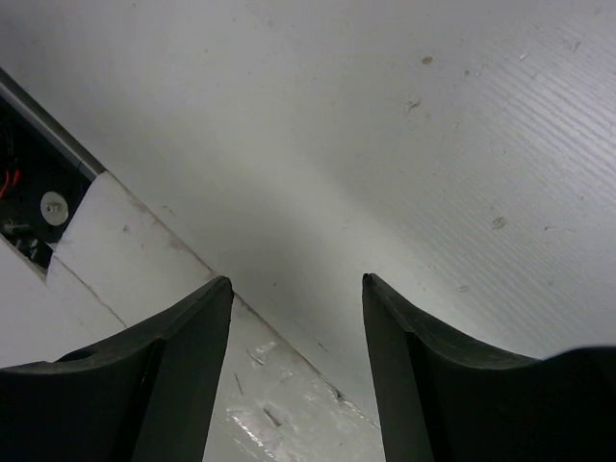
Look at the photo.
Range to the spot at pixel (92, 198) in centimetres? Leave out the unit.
31.5
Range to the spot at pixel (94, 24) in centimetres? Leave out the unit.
29.3
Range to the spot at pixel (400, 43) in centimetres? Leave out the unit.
23.1
